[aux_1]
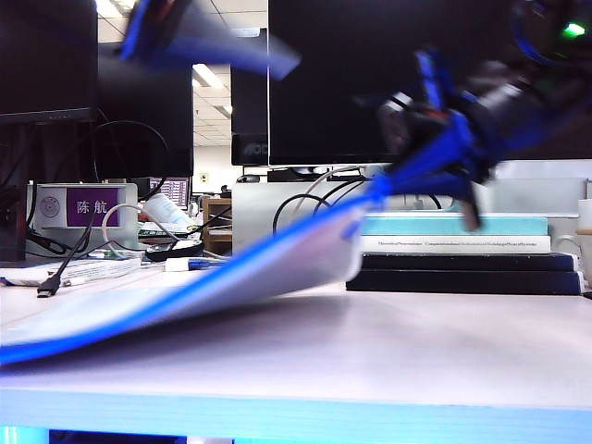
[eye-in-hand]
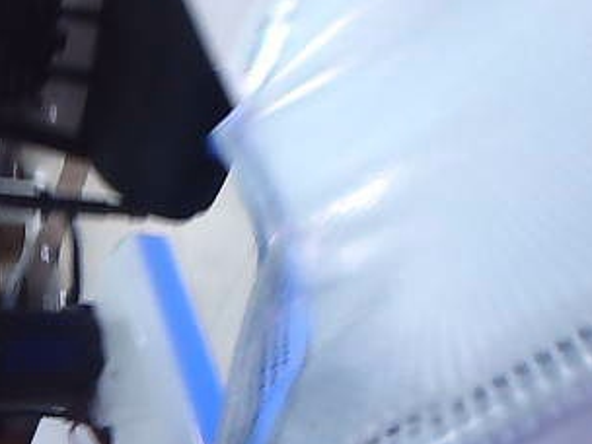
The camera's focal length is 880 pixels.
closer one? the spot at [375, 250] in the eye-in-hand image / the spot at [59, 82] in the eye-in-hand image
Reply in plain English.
That's the spot at [375, 250] in the eye-in-hand image.
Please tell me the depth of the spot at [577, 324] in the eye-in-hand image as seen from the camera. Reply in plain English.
0.204 metres from the camera.
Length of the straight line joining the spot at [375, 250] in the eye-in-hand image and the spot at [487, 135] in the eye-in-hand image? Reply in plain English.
Just about 0.053 metres.
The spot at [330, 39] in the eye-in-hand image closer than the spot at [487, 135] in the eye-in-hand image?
No
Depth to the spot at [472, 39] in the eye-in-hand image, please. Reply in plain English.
Close to 0.270 metres.
